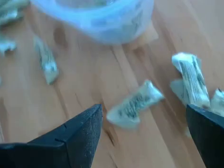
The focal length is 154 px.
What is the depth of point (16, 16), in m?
0.20
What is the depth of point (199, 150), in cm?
9.0
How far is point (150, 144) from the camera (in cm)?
16.0
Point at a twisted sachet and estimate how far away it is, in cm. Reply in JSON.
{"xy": [134, 104], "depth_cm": 16.3}
